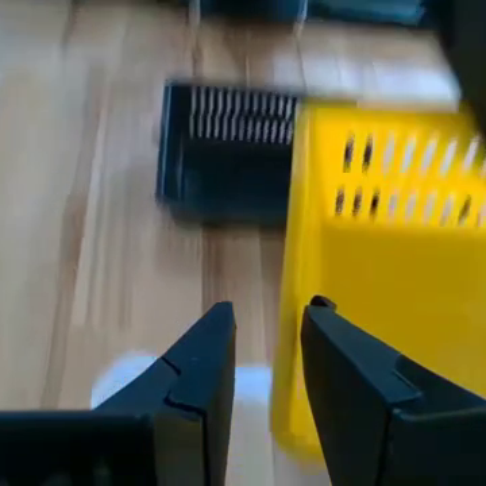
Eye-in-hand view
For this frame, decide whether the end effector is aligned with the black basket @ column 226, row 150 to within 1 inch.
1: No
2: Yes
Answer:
2
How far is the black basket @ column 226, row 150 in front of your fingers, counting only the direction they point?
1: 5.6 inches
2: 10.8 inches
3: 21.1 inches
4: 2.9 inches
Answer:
2
